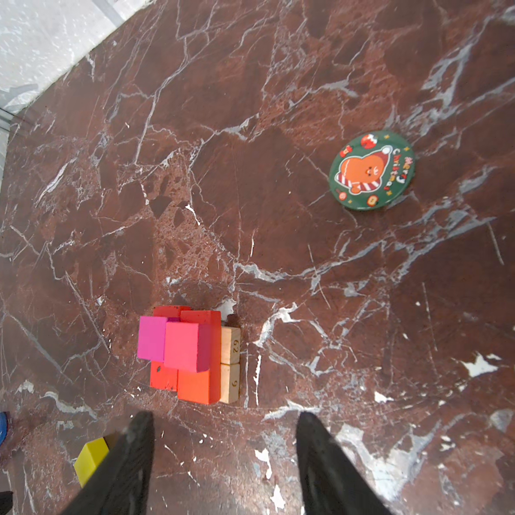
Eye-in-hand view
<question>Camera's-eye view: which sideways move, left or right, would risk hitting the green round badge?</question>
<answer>right</answer>
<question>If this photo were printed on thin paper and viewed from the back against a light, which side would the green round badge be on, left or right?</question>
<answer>left</answer>
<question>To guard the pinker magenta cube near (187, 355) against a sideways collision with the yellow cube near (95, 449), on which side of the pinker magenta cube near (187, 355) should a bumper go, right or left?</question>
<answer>left</answer>
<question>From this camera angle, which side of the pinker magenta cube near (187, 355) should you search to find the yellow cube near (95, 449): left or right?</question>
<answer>left</answer>
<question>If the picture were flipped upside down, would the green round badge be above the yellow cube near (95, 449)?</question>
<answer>no</answer>
